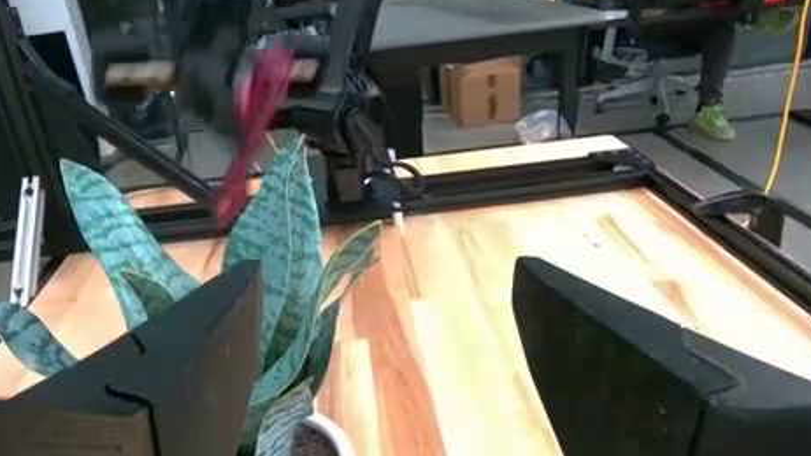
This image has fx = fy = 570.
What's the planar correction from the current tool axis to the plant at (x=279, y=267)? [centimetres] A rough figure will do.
left: 4, down: 7
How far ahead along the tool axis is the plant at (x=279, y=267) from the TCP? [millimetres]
138
